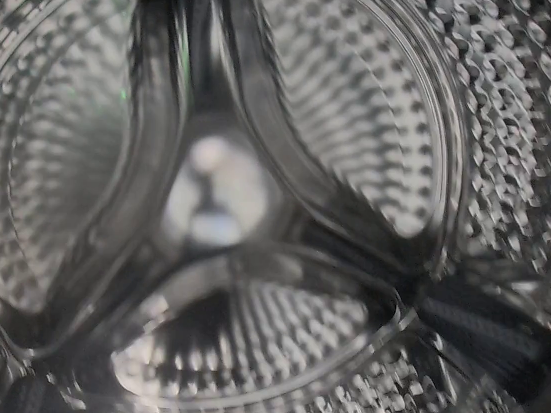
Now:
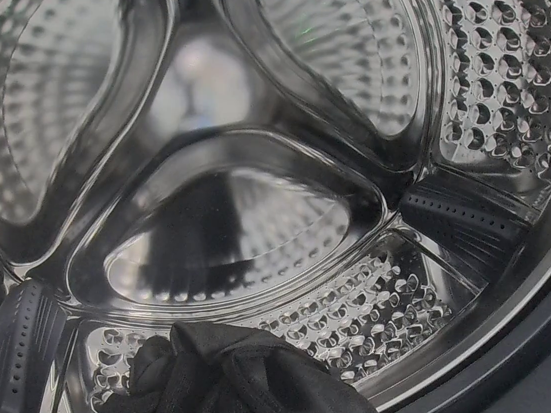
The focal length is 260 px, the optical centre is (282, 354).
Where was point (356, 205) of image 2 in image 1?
[371, 307]
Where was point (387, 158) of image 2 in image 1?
[403, 256]
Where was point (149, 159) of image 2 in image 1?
[162, 265]
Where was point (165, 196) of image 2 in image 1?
[176, 304]
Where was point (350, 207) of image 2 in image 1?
[365, 309]
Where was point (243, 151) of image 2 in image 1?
[258, 261]
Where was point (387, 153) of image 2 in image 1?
[404, 251]
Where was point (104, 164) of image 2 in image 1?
[114, 266]
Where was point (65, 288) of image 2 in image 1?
[71, 382]
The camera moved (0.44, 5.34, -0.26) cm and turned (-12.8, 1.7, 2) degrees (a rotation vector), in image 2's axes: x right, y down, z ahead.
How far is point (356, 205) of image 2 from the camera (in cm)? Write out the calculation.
Match in image 1: (371, 307)
Lens distortion: too large to triangulate
Depth by eye ≈ 27.8 cm
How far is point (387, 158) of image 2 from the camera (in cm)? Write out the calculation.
Match in image 1: (403, 256)
Lens distortion: too large to triangulate
Depth by eye ≈ 23.6 cm
